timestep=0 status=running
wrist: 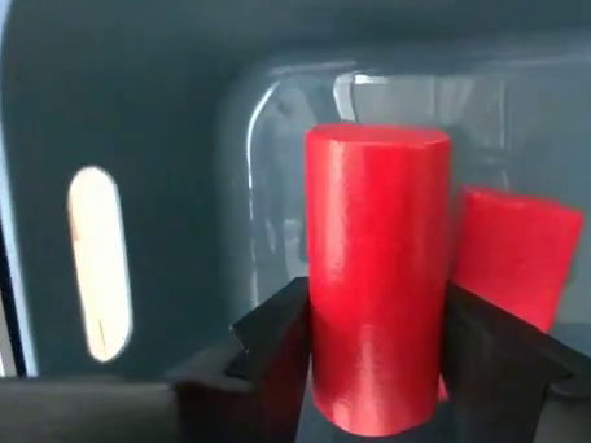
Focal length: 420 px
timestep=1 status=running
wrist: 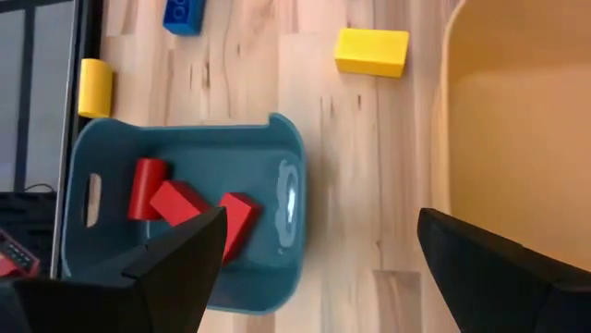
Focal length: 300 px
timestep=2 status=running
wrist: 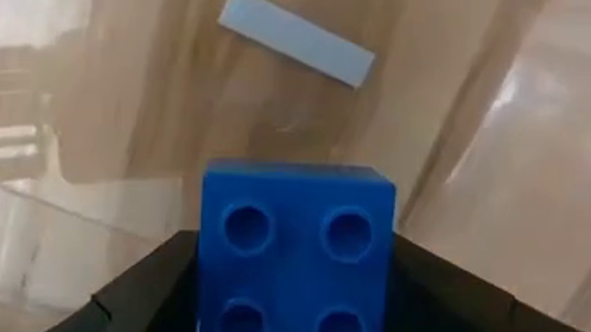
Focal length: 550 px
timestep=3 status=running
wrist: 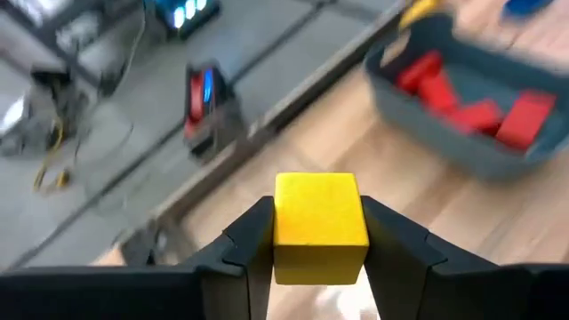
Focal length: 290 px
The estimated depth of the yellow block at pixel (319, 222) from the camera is 10 cm.
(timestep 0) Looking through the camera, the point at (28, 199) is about 9 cm away.
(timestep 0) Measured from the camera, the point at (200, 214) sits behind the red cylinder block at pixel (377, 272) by 6 cm.
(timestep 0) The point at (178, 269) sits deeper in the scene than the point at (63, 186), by 3 cm.
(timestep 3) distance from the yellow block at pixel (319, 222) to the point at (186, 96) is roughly 124 cm
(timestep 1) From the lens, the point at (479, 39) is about 20 cm away.
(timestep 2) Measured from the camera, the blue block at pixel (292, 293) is 9 cm away.
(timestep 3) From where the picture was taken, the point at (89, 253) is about 151 cm away.
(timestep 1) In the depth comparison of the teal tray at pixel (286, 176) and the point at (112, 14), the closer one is the teal tray at pixel (286, 176).
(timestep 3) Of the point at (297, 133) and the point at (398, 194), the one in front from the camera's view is the point at (398, 194).
